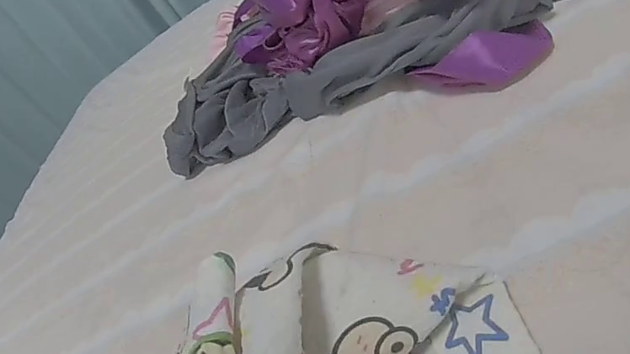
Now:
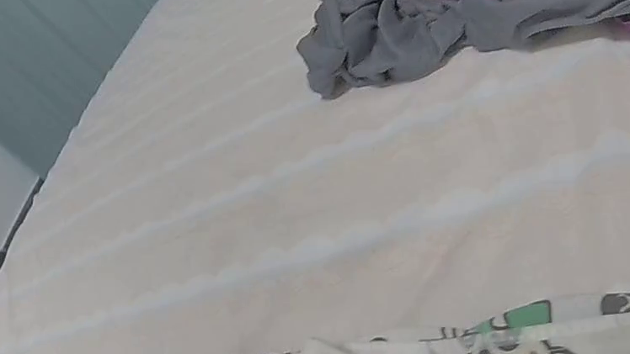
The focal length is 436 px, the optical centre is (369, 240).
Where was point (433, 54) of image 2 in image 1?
[260, 129]
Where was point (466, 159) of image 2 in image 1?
[270, 217]
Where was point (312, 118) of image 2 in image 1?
[175, 197]
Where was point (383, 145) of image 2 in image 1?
[217, 213]
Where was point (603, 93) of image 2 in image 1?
[384, 141]
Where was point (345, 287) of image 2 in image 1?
[173, 336]
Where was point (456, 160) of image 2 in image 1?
[264, 219]
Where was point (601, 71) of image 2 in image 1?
[388, 121]
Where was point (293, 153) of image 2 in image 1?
[156, 229]
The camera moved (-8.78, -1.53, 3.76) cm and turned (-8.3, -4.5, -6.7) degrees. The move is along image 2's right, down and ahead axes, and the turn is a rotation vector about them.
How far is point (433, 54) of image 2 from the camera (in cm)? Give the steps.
In image 1: (260, 129)
Lens distortion: too large to triangulate
Depth by eye: about 27.6 cm
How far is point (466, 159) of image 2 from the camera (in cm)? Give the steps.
In image 1: (270, 217)
Lens distortion: small
Without the rotation = (270, 217) rotated by (8.3, 4.5, 6.7) degrees = (311, 144)
Shift in x = 311 - 466 = -155 px
Pixels from centre = 311 - 369 = -58 px
Depth = (focal length * move right - pixels from centre * move ahead) / shift = (436 * (-8.78) - (-58) * 3.76) / (-155) = (-3828.08 - (-218.08)) / (-155) = -3610 / (-155) = 23.3 cm
